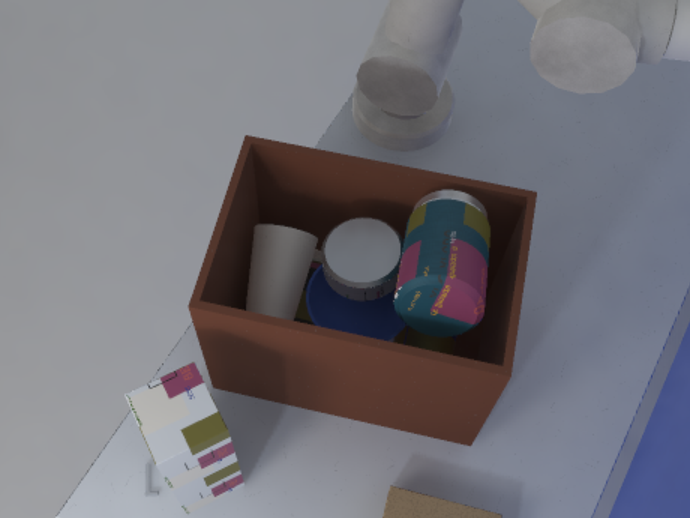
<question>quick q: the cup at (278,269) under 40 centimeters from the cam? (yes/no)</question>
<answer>no</answer>
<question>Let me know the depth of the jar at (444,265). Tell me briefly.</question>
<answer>In camera coordinates, the jar at (444,265) has a depth of 78.2 centimeters.</answer>
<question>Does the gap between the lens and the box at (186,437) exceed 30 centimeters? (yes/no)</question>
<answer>yes</answer>
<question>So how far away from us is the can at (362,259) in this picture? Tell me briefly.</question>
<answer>The distance between the lens and the can at (362,259) is 86.4 centimeters.</answer>
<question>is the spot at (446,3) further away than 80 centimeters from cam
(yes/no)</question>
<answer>yes</answer>
